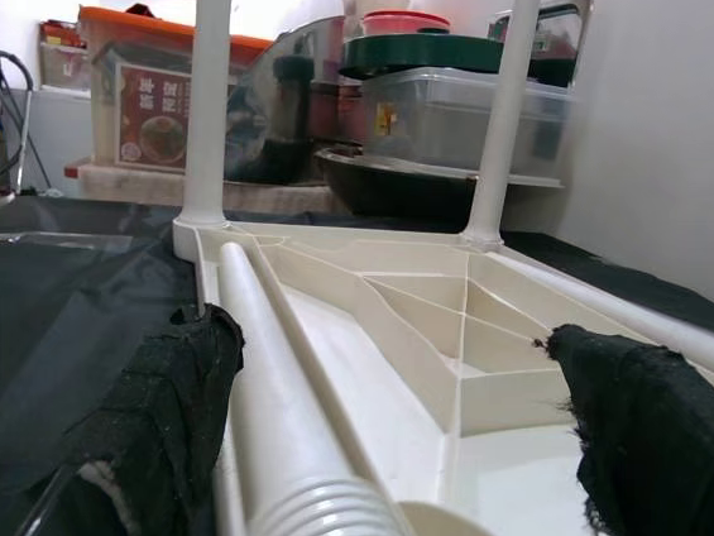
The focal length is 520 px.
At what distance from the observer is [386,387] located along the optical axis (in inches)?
12.04

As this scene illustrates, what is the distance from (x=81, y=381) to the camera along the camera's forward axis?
273mm

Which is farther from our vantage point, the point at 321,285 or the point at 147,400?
the point at 321,285

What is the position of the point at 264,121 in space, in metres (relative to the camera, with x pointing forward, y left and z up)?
(1.036, 0.185, 0.294)

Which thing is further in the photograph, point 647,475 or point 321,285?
point 321,285

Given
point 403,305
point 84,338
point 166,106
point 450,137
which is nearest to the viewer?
point 84,338

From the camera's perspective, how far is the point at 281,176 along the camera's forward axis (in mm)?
1087

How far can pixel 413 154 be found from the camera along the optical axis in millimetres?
767

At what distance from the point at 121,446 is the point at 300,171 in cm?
109.6

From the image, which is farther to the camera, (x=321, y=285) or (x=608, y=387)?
(x=321, y=285)

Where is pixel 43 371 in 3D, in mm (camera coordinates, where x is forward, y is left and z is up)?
(278, 169, -56)

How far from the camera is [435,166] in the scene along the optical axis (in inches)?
29.74

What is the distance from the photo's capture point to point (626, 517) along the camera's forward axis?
76 millimetres

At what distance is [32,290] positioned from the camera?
377 millimetres

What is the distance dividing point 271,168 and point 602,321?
2.708 feet

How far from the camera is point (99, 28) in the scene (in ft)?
3.079

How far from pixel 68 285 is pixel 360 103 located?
814 millimetres

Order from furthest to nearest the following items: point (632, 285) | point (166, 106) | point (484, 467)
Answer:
point (166, 106) > point (632, 285) > point (484, 467)

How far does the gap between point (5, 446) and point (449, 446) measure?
0.650ft

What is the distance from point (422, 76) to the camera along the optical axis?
0.728 metres

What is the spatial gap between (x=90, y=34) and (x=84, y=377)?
88.7 centimetres

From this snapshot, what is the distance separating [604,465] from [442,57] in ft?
2.562

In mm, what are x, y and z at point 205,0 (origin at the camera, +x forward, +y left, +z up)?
(448, 131, 232)
